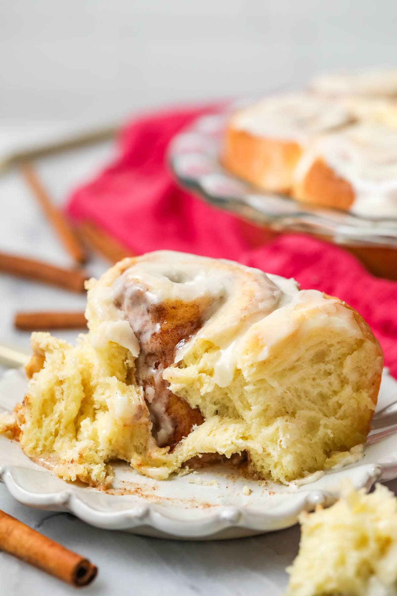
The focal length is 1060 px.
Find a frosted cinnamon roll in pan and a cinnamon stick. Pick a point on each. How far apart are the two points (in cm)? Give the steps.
Frosted cinnamon roll in pan: pixel (278, 136), depth: about 61.9 cm
Cinnamon stick: pixel (54, 214), depth: about 68.4 cm
Offset in the image plane: about 14.5 cm
Depth offset = 68.4 - 61.9 = 6.5 cm
Total distance = sqrt(offset in the image plane^2 + depth offset^2) = sqrt(14.5^2 + 6.5^2) = 15.9 cm
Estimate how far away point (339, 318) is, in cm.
41.9
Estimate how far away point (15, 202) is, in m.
0.722
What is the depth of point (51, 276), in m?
0.595
